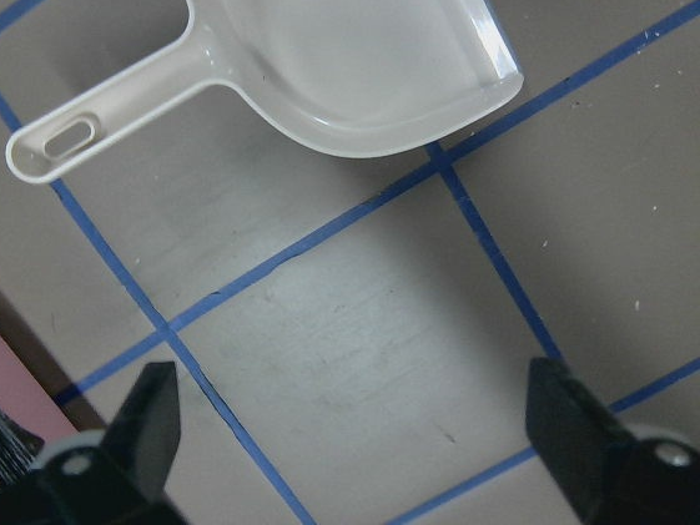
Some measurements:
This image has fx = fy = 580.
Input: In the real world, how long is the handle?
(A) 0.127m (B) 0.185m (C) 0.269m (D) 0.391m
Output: (A) 0.127m
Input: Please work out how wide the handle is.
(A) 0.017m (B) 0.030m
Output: (B) 0.030m
